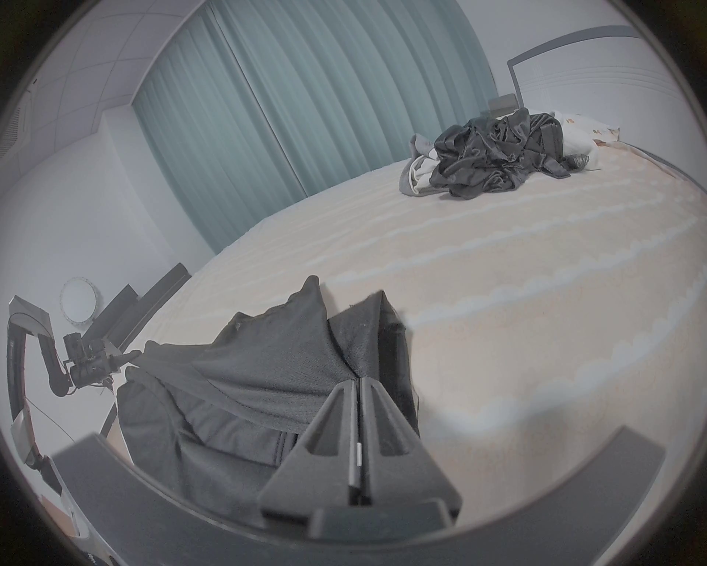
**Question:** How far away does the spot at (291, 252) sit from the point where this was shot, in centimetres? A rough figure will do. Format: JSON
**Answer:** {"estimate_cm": 39}

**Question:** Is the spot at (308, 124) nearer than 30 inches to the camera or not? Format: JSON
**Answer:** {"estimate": false}

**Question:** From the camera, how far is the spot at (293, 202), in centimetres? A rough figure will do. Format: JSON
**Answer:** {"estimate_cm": 165}

